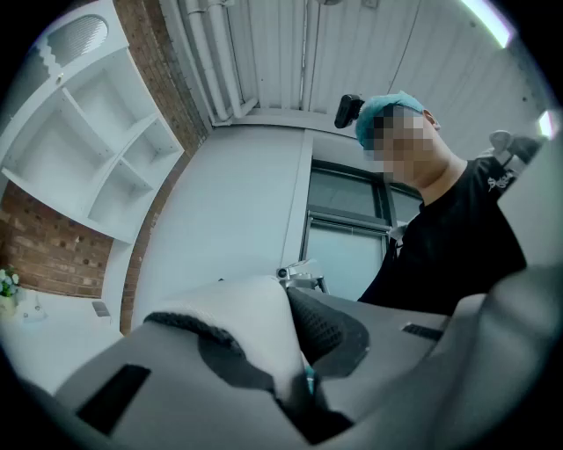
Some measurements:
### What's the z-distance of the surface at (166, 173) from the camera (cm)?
62 cm

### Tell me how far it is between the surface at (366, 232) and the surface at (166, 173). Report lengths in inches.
65 in

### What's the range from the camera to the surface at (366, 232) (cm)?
116 cm

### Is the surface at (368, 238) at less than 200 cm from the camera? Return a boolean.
true

